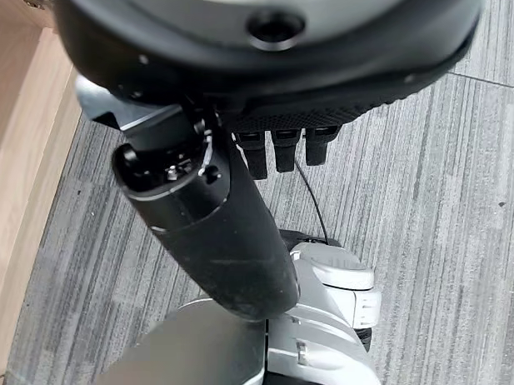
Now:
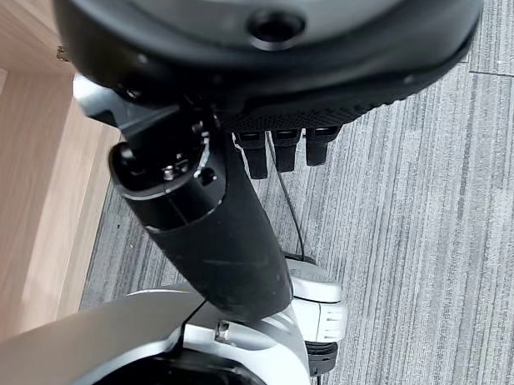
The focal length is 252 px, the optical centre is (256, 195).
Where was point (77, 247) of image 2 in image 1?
[31, 210]
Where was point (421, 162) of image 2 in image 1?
[381, 144]
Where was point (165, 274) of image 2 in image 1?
[129, 244]
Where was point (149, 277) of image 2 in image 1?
[111, 247]
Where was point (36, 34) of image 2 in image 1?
out of view
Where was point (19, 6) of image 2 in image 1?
out of view
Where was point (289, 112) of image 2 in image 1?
on the gripper
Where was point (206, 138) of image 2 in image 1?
on the gripper
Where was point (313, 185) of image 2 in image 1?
hidden
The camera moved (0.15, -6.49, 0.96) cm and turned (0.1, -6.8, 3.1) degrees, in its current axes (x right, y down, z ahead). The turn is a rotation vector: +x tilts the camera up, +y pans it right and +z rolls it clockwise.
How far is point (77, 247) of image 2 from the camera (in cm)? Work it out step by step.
Match in image 1: (31, 210)
Lens distortion: small
Without the rotation = (31, 210) rotated by (-0.1, 6.8, -3.1) degrees = (81, 219)
Parallax in y = 219 - 247 = -28 px
Pixels from centre = 219 - 195 = 24 px
Depth = (focal length * move down - pixels from centre * move ahead) / parallax = (252 * (-6.49) - 24 * 0.96) / (-28) = (-1635.48 - 23.04) / (-28) = -1658.52 / (-28) = 59.2 cm
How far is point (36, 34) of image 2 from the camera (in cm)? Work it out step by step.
Match in image 1: out of view, so can't triangulate
Depth by eye ≈ 46.8 cm
